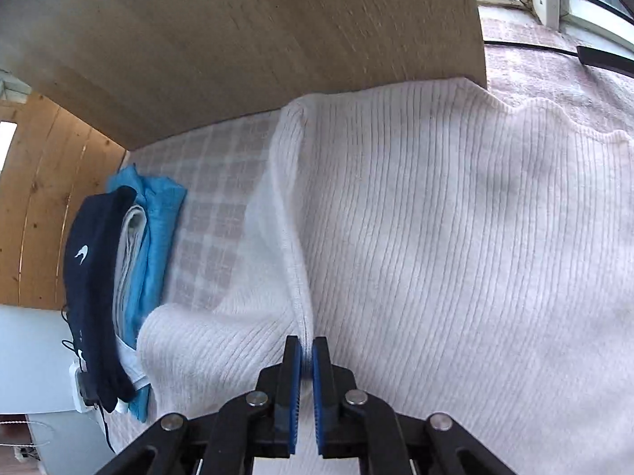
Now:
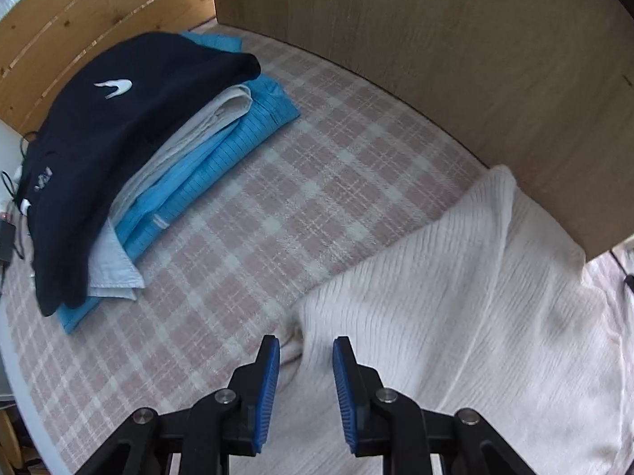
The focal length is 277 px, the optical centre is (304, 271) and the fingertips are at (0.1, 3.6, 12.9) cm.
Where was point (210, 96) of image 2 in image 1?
[118, 229]
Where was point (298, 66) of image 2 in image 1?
[176, 150]
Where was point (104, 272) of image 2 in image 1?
[134, 369]
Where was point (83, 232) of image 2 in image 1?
[105, 350]
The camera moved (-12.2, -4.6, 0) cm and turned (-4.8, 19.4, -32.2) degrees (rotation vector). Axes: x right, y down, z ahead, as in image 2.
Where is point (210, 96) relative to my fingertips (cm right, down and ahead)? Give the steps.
In image 1: (118, 229)
Lens distortion: too large to triangulate
Depth by eye ≈ 16.3 cm
Right of the camera ≈ -6.8 cm
Down from the camera ≈ -12.7 cm
Offset = (right, down, depth) − fingertips = (-6.8, -12.7, 16.3) − (0.1, 3.6, 12.9) = (-6.9, -16.3, 3.4) cm
Is that point where the fingertips would close? no
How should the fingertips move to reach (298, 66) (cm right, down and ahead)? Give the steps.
In image 1: (176, 150)
Lens distortion: too large to triangulate
Depth by eye ≈ 21.7 cm
Right of the camera ≈ -0.5 cm
Down from the camera ≈ -20.2 cm
Offset = (right, down, depth) − fingertips = (-0.5, -20.2, 21.7) − (0.1, 3.6, 12.9) = (-0.6, -23.8, 8.8) cm
Is that point where the fingertips would close? no
